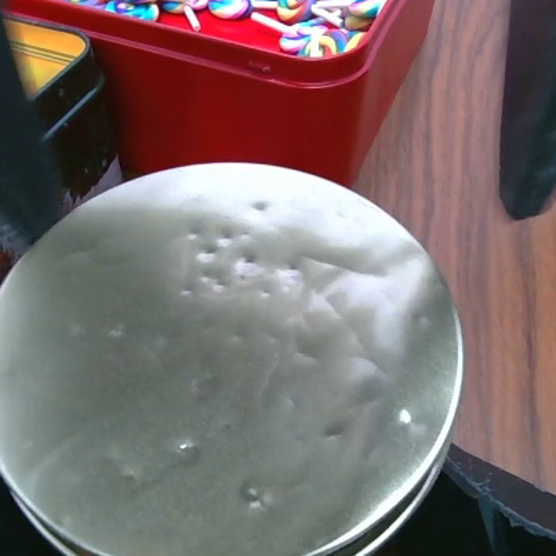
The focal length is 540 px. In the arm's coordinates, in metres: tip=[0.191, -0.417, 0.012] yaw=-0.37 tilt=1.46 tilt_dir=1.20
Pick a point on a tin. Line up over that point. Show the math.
Tin: pixel (220, 373)
Going straight down, the gripper lands at: (235, 422)
Offset right in the image ≈ 0.002 m
Offset up in the image ≈ -0.021 m (measured parallel to the ground, though from here the point appears above the landing spot)
Image right, in the arm's axes = (cos(yaw), sin(yaw)) = (cos(-0.37), sin(-0.37)) = (0.932, -0.362)
Image up, in the arm's axes = (-sin(yaw), cos(yaw)) = (0.362, 0.932)
Move = offset right · image right + offset up · image up = 0.002 · (0.932, -0.362) + (-0.021) · (0.362, 0.932) = (-0.006, -0.020) m
Goal = tip + move = (0.191, -0.417) + (-0.006, -0.020) = (0.185, -0.437) m
Distance to move = √((-0.006)² + (-0.020)²) = 0.021 m
Lined up already (within 0.02 m)? 0.021 ≥ 0.02, so no
